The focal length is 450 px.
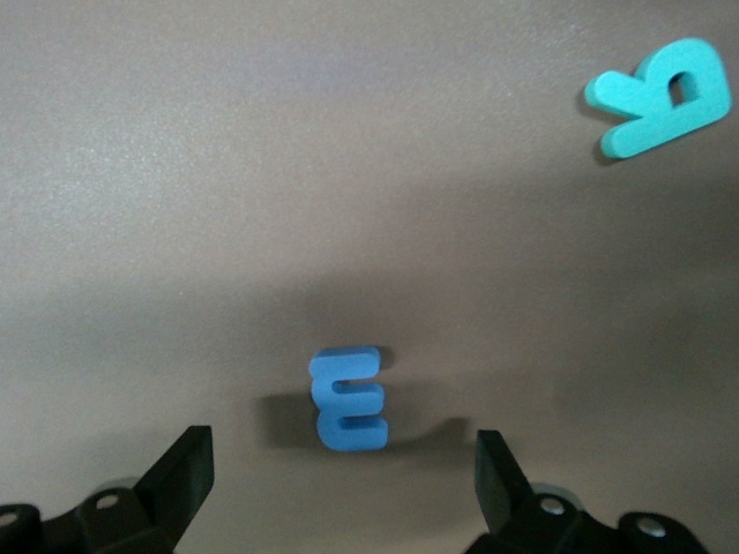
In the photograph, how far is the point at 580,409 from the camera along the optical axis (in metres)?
0.156

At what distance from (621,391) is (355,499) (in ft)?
0.341

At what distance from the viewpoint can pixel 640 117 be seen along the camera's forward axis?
130mm

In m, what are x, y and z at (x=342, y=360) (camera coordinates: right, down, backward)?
(-0.010, 0.026, -0.150)

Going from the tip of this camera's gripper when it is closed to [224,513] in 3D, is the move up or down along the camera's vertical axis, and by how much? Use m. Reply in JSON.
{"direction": "down", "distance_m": 0.028}

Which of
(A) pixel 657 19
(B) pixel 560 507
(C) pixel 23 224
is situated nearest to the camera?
(B) pixel 560 507

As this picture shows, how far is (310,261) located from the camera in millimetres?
149

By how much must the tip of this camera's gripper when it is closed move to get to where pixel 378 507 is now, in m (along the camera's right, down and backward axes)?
(0.012, 0.023, -0.005)

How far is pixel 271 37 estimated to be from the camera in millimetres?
134

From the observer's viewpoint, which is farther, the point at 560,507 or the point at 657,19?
the point at 657,19

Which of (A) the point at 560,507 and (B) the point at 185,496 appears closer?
(A) the point at 560,507

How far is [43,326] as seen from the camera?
160 millimetres

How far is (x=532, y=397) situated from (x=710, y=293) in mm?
66

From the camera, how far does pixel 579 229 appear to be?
142mm

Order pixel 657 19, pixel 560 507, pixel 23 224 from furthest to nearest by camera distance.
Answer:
pixel 23 224, pixel 657 19, pixel 560 507

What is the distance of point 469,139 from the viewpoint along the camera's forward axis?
138mm

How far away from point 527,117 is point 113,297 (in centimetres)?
15.0

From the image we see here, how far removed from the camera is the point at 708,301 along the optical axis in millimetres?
145

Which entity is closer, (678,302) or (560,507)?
(560,507)

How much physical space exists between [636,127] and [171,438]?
0.188m

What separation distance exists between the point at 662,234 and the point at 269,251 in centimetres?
12.7

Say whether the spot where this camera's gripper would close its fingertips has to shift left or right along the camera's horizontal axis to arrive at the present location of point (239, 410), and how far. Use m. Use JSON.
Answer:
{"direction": "left", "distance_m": 0.038}

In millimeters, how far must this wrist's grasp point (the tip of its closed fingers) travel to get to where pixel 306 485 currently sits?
21

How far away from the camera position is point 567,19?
130mm

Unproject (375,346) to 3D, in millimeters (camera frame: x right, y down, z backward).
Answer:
(1, 22, -155)

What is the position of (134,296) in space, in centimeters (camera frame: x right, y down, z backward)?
(-8.3, 0.5, -15.5)

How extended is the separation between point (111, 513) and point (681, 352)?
0.173 m
